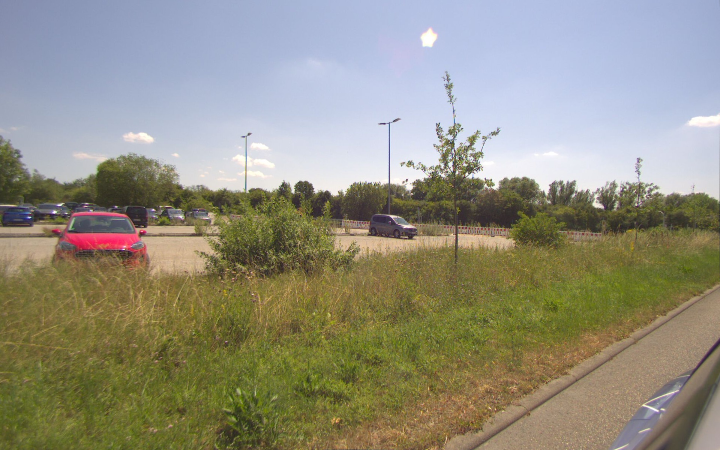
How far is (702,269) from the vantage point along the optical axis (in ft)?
37.3

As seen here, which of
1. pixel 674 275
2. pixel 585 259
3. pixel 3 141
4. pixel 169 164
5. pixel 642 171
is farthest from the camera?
pixel 169 164

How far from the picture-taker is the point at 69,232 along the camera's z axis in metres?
8.32

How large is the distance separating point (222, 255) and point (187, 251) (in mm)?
7162

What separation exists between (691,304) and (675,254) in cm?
882

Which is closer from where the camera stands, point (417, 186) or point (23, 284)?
point (23, 284)

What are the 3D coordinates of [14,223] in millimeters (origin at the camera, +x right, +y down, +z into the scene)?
(-25050, 204, 27354)

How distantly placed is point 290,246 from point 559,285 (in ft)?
19.7

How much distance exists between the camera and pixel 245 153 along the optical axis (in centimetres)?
4305

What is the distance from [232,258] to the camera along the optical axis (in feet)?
28.9

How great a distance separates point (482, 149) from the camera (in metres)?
9.01

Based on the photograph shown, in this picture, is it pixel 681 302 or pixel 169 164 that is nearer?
pixel 681 302

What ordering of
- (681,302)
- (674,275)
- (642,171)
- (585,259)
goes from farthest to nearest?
(642,171)
(585,259)
(674,275)
(681,302)

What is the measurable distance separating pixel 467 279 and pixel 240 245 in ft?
16.1

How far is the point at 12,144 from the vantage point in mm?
43086

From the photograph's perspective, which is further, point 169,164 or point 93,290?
point 169,164

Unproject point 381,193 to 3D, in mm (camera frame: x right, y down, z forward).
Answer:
(4484, -4448, 63184)

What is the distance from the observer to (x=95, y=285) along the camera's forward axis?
5.37 metres

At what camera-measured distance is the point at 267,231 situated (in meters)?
8.30

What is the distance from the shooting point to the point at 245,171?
43.0 m

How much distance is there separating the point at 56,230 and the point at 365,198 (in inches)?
2125

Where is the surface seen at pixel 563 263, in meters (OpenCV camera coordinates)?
(5.52, 1.08, 9.84)

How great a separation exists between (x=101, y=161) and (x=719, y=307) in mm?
56525
